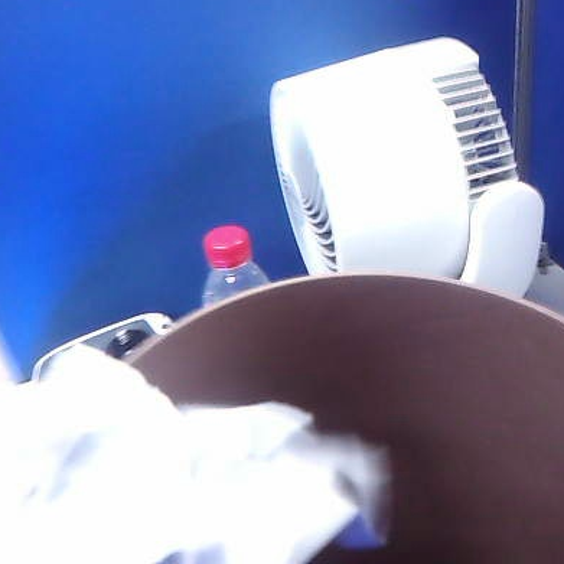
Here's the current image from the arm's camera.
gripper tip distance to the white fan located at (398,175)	374 millimeters
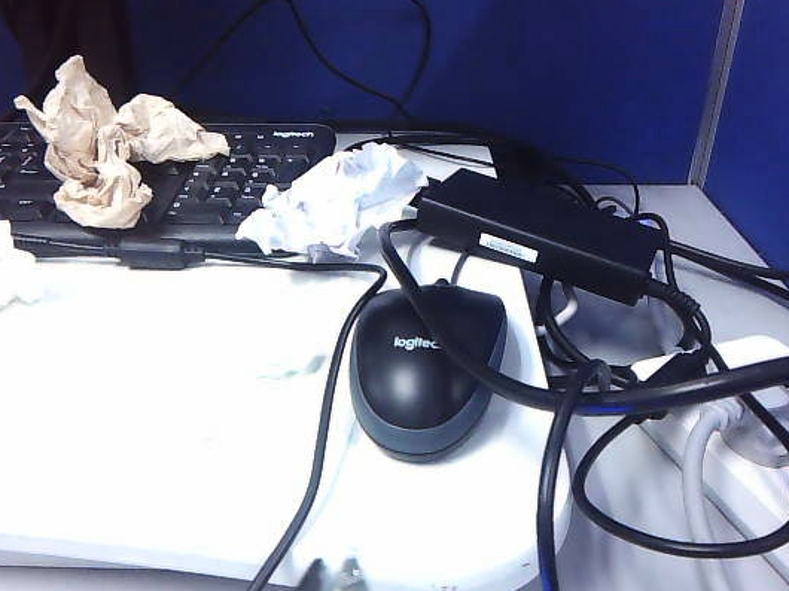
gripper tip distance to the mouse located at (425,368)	149 millimeters
